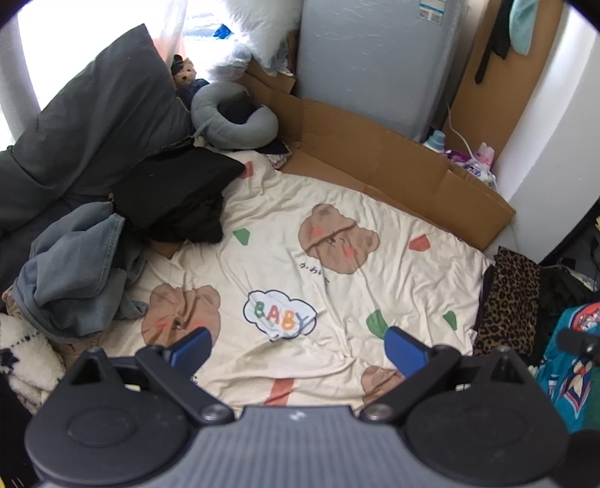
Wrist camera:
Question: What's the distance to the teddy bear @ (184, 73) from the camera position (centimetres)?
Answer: 67.8 cm, roughly.

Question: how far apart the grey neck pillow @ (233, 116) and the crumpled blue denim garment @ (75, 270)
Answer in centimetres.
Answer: Roughly 63.2 cm in a straight line.

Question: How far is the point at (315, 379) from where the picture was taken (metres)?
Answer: Depth: 0.520 m.

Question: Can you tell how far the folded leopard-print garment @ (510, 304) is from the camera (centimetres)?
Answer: Looks like 56.0 cm.

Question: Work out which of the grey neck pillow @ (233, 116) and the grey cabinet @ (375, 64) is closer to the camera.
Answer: The grey cabinet, I think.

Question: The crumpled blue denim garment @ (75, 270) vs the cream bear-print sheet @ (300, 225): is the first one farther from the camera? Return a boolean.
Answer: False

